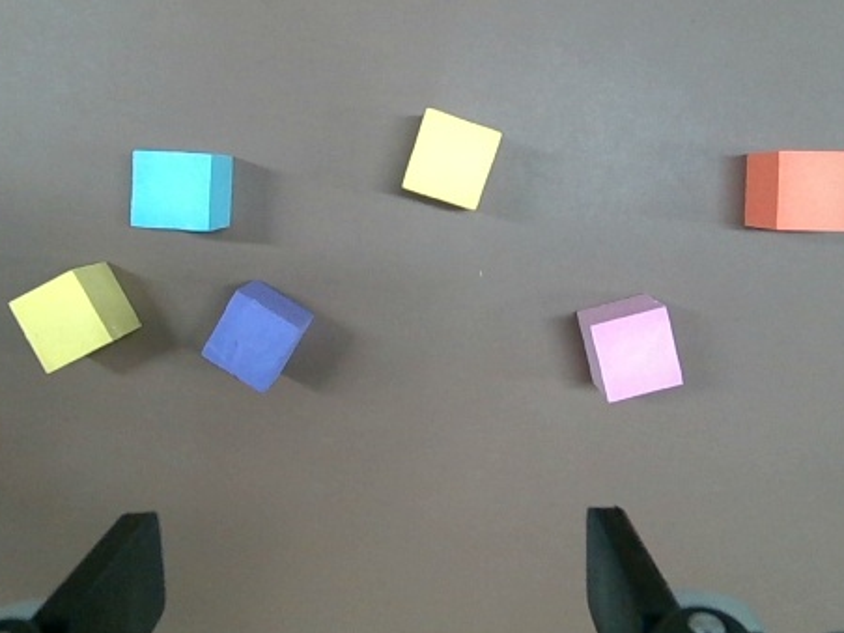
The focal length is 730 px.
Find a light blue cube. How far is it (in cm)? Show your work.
Pixel: (182, 185)
Opposite edges: (133, 188), (232, 193)
Apparent size = √((232 − 133)² + (193 − 188)²) = 99 px
Real size ≈ 7.6 cm
Distance = focal length × real size / apparent size = 730 × 7.6 / 99 = 56.0 cm
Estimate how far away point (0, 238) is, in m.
0.61
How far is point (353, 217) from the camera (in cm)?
60.3
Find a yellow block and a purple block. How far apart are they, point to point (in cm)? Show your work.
Yellow block: at (73, 314), depth ≈ 55.8 cm
Purple block: at (260, 329), depth ≈ 55.7 cm
Difference across the image ≈ 14.6 cm
Depth difference = 55.8 − 55.7 = 0.1 cm
Straight-line distance = √(difference across the image² + depth difference²) = √(14.6² + 0.1²) = 14.6 cm
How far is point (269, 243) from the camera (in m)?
0.61
